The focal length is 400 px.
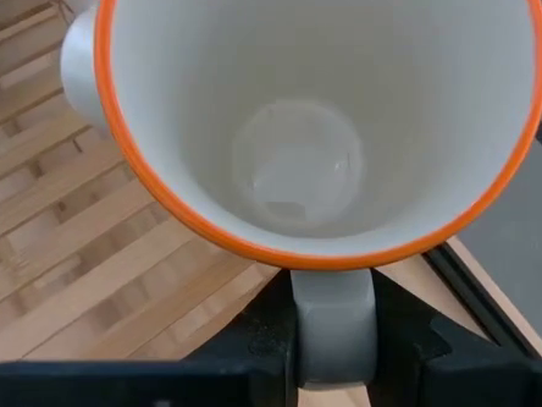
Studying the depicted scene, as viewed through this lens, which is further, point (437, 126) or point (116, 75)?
point (437, 126)

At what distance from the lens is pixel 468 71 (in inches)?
3.62

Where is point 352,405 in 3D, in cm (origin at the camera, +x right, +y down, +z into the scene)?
(6.8, 16.8, 32.5)

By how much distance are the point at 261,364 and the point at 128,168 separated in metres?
0.169

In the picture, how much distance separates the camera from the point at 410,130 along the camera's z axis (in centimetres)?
11.1

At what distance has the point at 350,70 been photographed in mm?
121

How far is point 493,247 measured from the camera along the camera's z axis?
1.172 m

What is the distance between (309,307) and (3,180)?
0.184 m

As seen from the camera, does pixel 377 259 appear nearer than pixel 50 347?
Yes

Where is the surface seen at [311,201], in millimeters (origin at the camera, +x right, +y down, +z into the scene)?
(14, -1, 133)

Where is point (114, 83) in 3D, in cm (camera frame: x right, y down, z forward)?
(-2.8, -2.1, 7.3)

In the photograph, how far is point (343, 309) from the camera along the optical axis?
0.262ft

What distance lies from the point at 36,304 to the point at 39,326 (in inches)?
0.42

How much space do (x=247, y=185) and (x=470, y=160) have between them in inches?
2.79

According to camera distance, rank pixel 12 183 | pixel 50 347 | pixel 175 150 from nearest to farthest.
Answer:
pixel 175 150 < pixel 50 347 < pixel 12 183

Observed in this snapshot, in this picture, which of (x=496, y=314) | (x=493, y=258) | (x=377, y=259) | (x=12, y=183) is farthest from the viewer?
(x=493, y=258)

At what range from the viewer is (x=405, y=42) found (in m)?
0.106

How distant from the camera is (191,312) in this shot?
184 mm

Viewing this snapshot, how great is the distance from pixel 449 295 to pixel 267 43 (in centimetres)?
31.2

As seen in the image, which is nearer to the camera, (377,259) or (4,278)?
(377,259)

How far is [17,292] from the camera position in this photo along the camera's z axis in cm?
18.4

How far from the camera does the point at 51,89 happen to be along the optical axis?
0.213 meters
